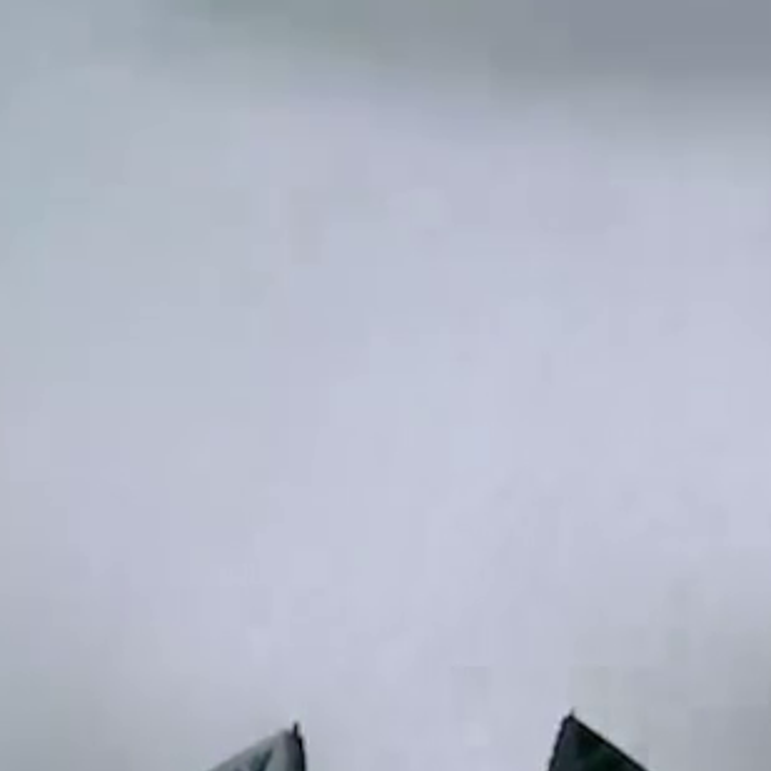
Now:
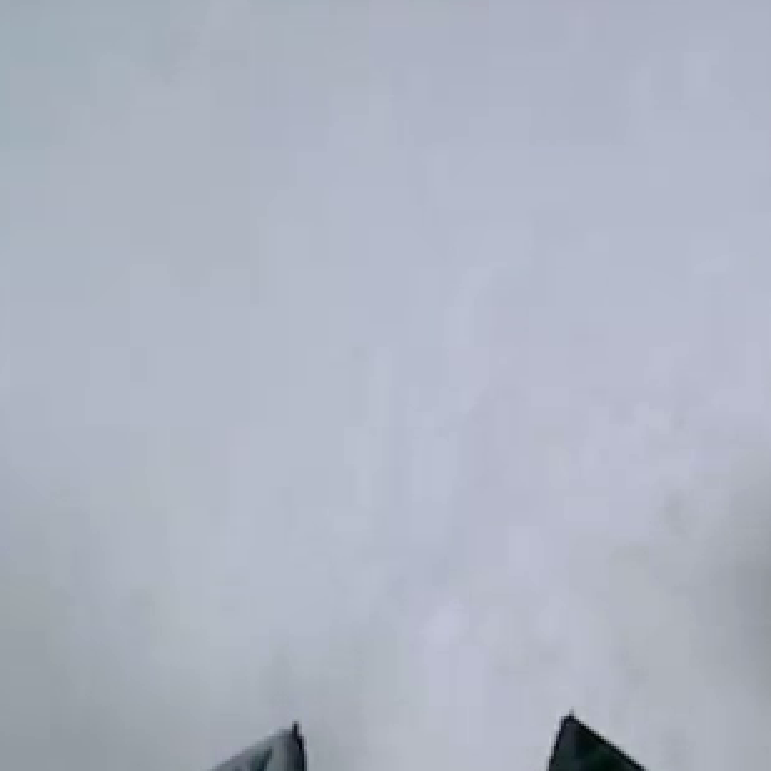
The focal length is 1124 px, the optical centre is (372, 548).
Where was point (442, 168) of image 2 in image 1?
[469, 326]
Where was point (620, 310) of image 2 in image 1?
[629, 455]
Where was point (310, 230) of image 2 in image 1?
[351, 381]
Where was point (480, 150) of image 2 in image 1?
[503, 311]
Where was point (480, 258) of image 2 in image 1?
[504, 407]
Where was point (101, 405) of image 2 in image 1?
[164, 537]
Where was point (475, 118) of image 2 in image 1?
[498, 282]
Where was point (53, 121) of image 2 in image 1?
[121, 280]
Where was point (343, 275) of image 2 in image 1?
[381, 422]
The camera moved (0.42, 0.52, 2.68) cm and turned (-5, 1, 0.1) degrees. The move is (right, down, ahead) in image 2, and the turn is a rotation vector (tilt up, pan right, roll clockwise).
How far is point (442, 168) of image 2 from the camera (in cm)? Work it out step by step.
Same point in image 1: (469, 326)
Lens distortion: small
Corrected for the turn = (469, 326) rotated by (5, -1, -0.1) degrees = (451, 222)
Parallax in y = 222 - 168 = 54 px
Pixels from centre = 222 - 548 = -326 px
Depth = (focal length × move down - pixels from centre × move ahead) / parallax = (1124 × 0.52 - (-326) × 2.68) / 54 = (584.48 - (-873.68)) / 54 = 1458.16 / 54 = 27.0 cm
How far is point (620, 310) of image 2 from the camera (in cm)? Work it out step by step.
Same point in image 1: (629, 455)
Lens distortion: small
Corrected for the turn = (629, 455) rotated by (5, -1, -0.1) degrees = (611, 355)
Parallax in y = 355 - 310 = 45 px
Pixels from centre = 355 - 548 = -193 px
Depth = (focal length × move down - pixels from centre × move ahead) / parallax = (1124 × 0.52 - (-193) × 2.68) / 45 = (584.48 - (-517.24)) / 45 = 1101.72 / 45 = 24.5 cm
